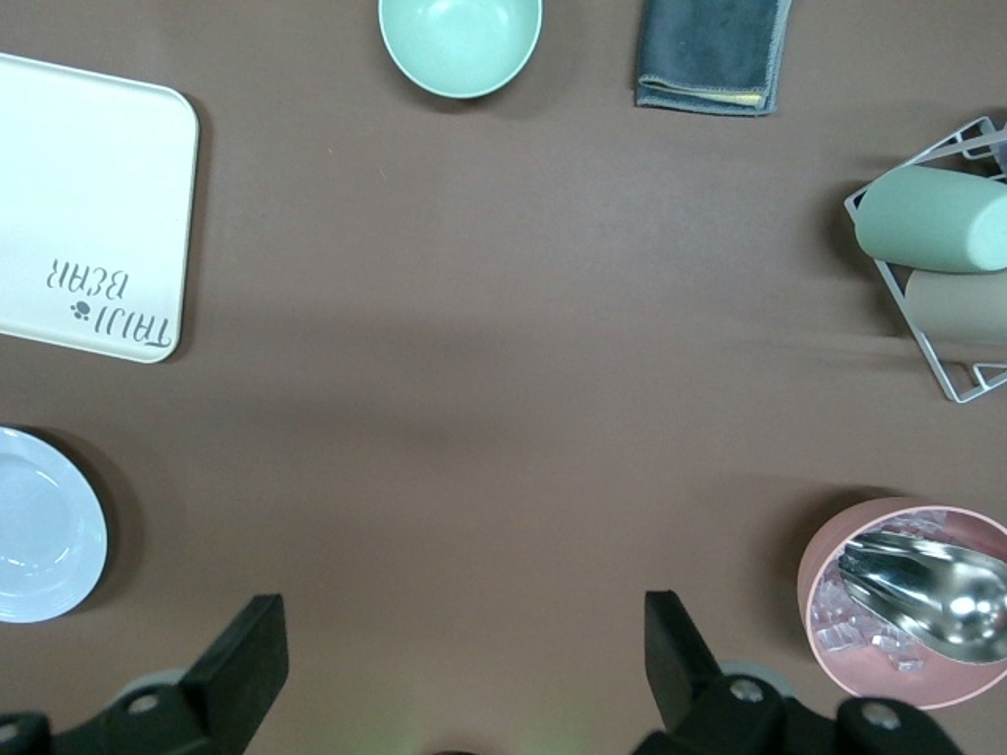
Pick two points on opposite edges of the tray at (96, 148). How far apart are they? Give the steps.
Physical span ≈ 26.7 cm
Edges: (76, 348), (101, 74)
Span in the image = sqrt((101 - 76)^2 + (348 - 74)^2) = 275 px
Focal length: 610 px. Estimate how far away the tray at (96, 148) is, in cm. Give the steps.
Depth = focal length * physical span / span in the image = 610 * 26.7 / 275 = 59.2 cm
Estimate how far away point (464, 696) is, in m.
0.67
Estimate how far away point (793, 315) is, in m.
0.58
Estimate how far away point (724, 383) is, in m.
0.59
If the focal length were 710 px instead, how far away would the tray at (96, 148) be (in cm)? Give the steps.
Depth = focal length * physical span / span in the image = 710 * 26.7 / 275 = 68.9 cm
